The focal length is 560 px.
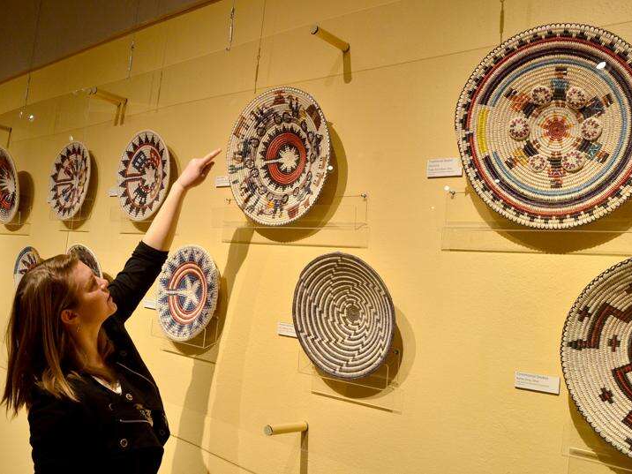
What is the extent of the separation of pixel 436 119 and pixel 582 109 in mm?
434

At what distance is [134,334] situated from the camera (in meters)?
2.67

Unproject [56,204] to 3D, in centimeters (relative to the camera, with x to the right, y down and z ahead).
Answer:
(-147, -18, 320)

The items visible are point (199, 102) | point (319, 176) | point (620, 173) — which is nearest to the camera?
point (620, 173)

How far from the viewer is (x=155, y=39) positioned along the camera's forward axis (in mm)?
2921

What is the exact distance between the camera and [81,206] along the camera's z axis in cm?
303

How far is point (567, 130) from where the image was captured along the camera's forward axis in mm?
1512

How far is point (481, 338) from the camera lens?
5.23 feet

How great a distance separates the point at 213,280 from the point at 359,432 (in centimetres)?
86

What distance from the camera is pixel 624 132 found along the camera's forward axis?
4.59 ft

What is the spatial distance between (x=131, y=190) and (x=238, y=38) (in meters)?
0.90

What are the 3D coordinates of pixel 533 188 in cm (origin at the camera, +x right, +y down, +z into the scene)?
(59, -13, 151)

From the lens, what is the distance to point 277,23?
7.66 feet

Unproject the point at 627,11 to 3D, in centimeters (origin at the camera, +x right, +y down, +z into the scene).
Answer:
(81, -59, 146)

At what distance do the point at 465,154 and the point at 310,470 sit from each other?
116 centimetres

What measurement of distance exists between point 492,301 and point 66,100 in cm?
268

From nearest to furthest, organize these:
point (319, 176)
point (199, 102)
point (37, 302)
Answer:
point (37, 302)
point (319, 176)
point (199, 102)

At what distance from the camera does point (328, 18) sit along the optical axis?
214 centimetres

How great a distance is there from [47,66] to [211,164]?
7.22 ft

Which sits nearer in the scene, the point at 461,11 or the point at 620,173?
the point at 620,173

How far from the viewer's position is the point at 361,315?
1847 mm

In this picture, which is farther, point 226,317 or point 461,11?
point 226,317

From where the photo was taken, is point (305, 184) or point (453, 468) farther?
point (305, 184)
